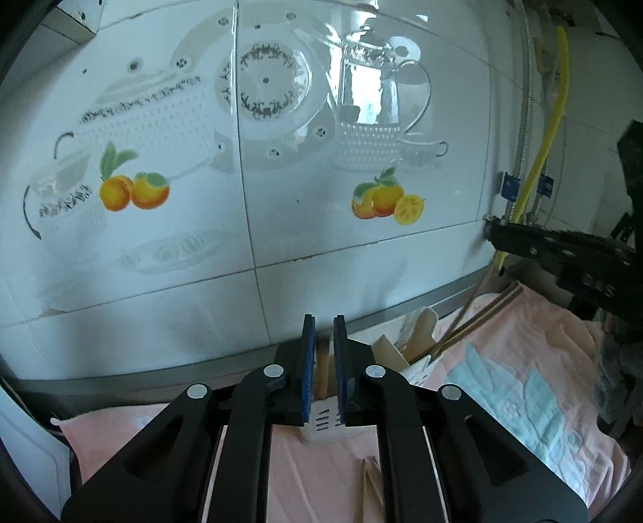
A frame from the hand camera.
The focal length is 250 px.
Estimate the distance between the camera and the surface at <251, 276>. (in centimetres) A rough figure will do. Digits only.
23

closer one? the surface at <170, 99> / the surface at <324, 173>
surface at <170, 99>

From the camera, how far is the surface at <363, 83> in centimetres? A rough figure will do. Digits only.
18

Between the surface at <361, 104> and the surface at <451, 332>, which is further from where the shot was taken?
surface at <451, 332>

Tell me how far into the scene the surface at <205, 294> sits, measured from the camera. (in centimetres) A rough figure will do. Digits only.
21

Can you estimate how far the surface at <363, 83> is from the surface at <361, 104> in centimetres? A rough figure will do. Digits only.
2

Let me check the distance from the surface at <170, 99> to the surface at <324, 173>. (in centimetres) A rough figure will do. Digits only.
15

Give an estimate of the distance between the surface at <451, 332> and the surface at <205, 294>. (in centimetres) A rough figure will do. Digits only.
27

